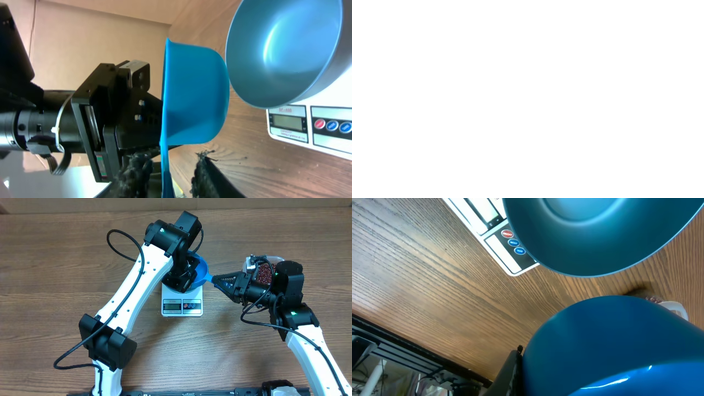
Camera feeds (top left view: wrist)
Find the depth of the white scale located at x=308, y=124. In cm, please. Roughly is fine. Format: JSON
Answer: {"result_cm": 25}
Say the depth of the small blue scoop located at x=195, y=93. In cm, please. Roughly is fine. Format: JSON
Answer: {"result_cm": 11}
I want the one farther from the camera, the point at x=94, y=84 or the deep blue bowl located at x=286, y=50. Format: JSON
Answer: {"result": "deep blue bowl located at x=286, y=50"}
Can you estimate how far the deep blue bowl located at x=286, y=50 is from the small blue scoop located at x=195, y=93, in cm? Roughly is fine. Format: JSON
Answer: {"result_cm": 23}
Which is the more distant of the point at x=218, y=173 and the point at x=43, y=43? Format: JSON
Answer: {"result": "point at x=43, y=43"}
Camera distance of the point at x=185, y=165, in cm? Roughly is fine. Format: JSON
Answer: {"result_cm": 71}
